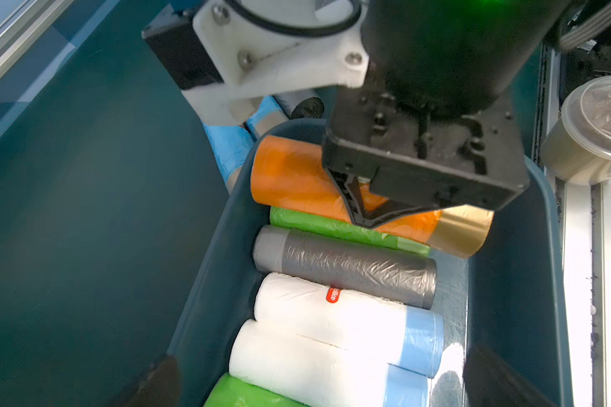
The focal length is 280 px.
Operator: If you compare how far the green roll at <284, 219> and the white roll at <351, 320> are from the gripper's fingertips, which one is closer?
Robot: white roll
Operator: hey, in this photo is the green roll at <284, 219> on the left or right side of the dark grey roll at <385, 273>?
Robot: left
